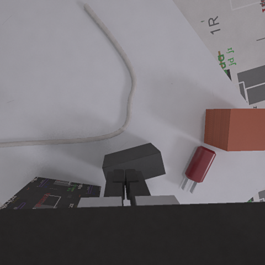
Looking through the camera, the box at pixel (135, 160) is about 16 cm away.
Relative to the camera, the plug at pixel (198, 167) sits at a depth of 20 cm.
In camera coordinates, the cube at pixel (238, 129) has a depth of 17 cm.
The distance between the lens and the point at (15, 138) is 19 cm.
